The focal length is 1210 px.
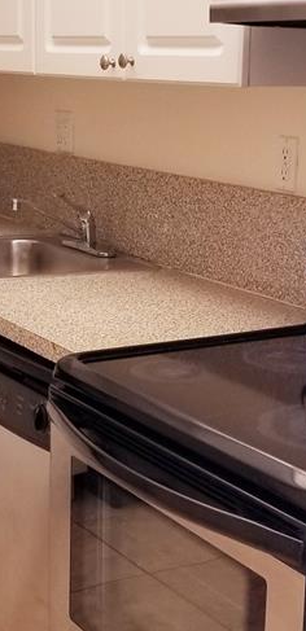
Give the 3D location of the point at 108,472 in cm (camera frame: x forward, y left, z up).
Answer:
(186, 7, -24)

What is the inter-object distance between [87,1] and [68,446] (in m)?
1.03

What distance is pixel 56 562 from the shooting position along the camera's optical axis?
2104 millimetres

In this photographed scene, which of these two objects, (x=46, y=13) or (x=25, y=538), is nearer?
(x=25, y=538)

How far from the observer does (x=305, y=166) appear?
243 cm

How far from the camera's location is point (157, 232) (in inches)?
114

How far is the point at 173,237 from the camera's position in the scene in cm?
284

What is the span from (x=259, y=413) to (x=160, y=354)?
38 centimetres

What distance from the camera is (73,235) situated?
10.6 ft

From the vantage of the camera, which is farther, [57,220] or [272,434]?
[57,220]

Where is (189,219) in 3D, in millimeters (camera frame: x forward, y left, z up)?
(2773, -84, 218)

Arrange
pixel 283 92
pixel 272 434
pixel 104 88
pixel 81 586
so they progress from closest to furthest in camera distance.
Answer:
1. pixel 272 434
2. pixel 81 586
3. pixel 283 92
4. pixel 104 88

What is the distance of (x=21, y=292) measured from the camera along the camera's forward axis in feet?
8.48

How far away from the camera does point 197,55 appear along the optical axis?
221 centimetres

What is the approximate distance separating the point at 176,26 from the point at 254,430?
0.91 meters

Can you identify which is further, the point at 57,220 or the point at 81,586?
the point at 57,220

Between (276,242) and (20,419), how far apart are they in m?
0.65

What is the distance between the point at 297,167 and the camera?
245cm

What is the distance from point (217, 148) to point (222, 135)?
0.04m

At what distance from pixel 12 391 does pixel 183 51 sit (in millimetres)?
707

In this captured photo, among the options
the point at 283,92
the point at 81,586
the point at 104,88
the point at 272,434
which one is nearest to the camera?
the point at 272,434

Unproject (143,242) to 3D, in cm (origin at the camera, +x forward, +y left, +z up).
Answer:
(297, 2, 18)

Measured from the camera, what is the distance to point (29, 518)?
226 cm
